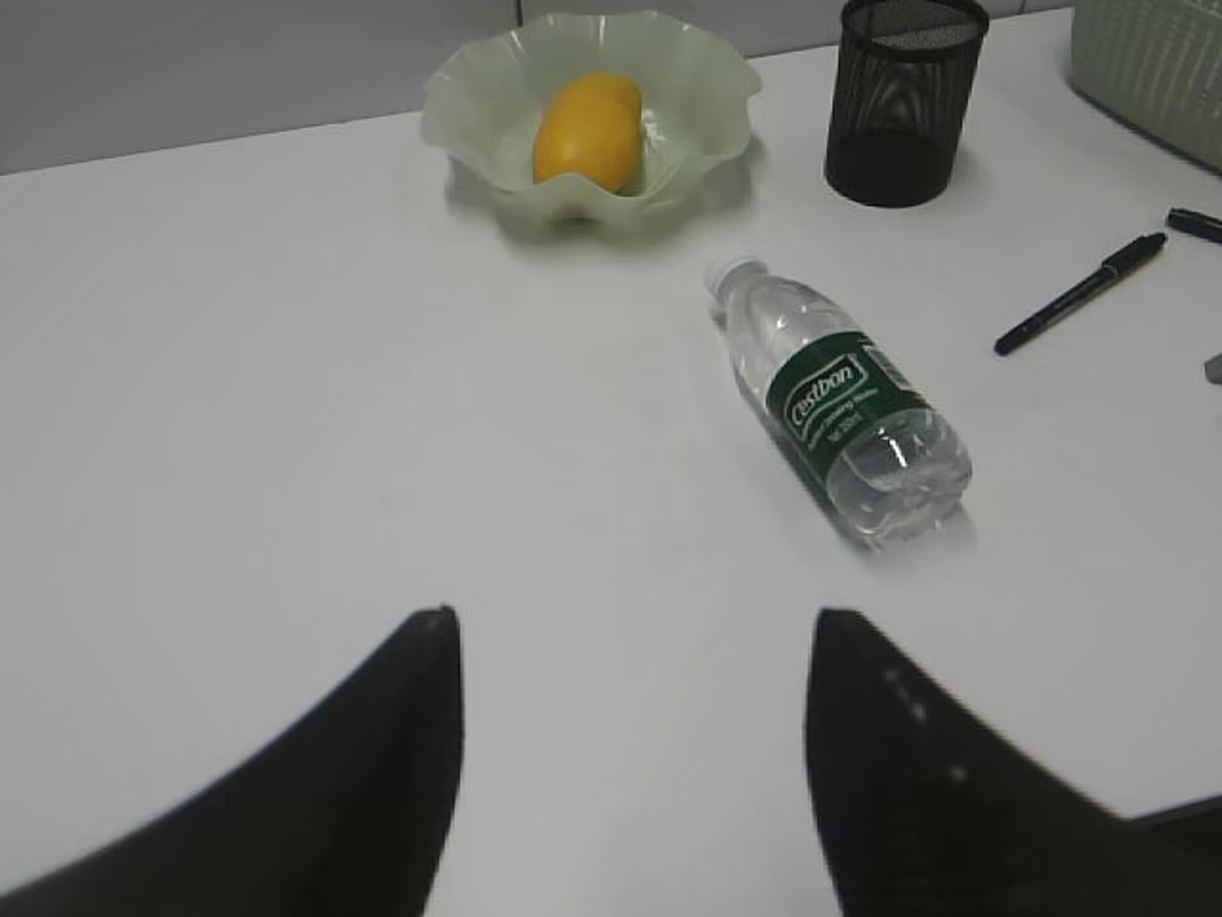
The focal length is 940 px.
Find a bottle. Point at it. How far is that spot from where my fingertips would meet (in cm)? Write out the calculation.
Where the fingertips would meet: at (628, 674), depth ~ 12.0 cm
Bottle: at (888, 459), depth ~ 39.4 cm
Ahead = object depth - fingertip depth = 39.4 - 12.0 = 27.4 cm
Right of the fingertips ~ 11.4 cm
Down from the fingertips ~ -1.8 cm
Straight-line distance = sqrt(ahead**2 + right**2 + down**2) = sqrt(27.4**2 + 11.4**2 + (-1.8)**2) = 29.7 cm
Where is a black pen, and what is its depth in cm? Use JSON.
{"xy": [1117, 266], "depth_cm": 52.0}
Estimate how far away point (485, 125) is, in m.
0.63
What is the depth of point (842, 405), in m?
0.41
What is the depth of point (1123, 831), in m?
0.07
